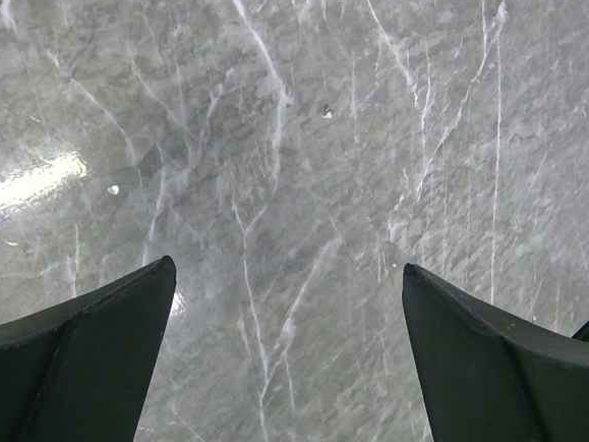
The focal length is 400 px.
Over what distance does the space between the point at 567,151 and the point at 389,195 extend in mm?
273

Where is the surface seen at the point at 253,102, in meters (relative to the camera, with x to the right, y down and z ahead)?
(-0.031, -0.092, 0.310)

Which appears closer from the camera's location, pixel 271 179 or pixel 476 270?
pixel 271 179

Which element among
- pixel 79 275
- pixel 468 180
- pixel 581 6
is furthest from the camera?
pixel 581 6

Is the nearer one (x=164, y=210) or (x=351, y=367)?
(x=164, y=210)

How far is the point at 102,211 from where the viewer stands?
0.905 ft

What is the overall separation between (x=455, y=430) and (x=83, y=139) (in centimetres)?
26.9

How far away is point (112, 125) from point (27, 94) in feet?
0.165

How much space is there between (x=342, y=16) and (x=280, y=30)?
2.31 inches

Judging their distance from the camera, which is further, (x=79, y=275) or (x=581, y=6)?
(x=581, y=6)

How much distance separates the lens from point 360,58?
0.343 metres

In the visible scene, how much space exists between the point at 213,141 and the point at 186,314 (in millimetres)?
134

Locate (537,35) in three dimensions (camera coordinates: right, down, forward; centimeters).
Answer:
(26.8, -20.4, 43.0)

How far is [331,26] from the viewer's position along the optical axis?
0.328 m

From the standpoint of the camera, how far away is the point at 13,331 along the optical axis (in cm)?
8.1

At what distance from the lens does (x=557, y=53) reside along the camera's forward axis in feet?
1.467

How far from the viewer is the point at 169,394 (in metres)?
0.312

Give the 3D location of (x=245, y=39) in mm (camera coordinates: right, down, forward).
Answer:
(-37, -137, 301)

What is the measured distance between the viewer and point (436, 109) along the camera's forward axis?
385 mm

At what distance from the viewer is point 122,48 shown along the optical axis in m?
0.268

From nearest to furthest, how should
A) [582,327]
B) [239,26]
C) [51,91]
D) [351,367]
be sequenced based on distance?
1. [51,91]
2. [239,26]
3. [351,367]
4. [582,327]

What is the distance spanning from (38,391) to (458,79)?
0.417 m

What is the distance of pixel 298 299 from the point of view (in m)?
0.349
